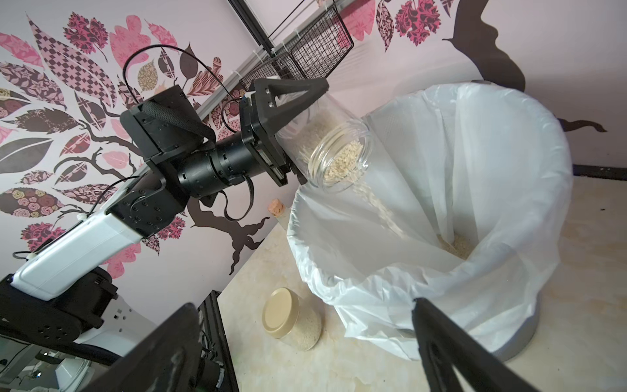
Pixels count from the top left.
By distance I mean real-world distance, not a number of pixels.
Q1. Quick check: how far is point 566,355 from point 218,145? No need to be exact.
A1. 48 cm

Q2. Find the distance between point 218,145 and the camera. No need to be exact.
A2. 26 cm

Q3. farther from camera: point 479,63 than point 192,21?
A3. No

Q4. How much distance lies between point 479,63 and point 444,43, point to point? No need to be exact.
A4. 7 cm

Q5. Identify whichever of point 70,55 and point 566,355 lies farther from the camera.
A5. Point 70,55

